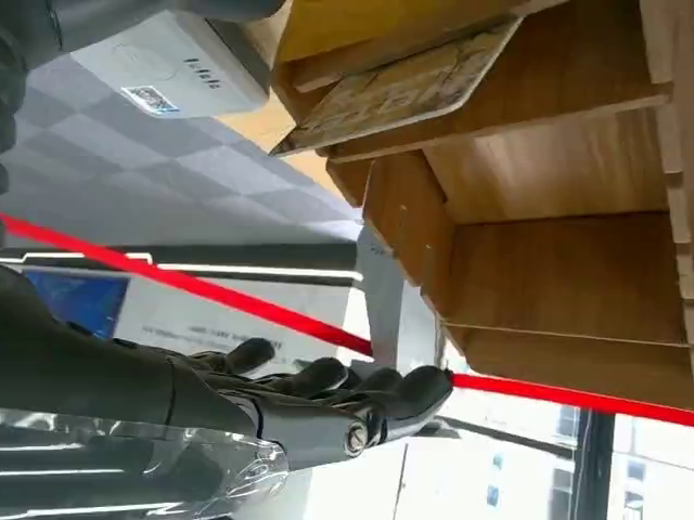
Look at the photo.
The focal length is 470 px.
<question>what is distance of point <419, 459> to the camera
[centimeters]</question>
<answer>about 389.3 centimeters</answer>
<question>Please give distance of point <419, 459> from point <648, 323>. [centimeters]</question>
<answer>about 408.7 centimeters</answer>
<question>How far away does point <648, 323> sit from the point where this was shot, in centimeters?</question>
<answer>about 17.7 centimeters</answer>
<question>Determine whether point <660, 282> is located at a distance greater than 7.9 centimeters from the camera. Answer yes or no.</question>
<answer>yes</answer>
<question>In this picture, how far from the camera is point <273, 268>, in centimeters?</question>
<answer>about 389.0 centimeters</answer>
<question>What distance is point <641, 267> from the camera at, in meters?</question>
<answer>about 0.186 meters</answer>
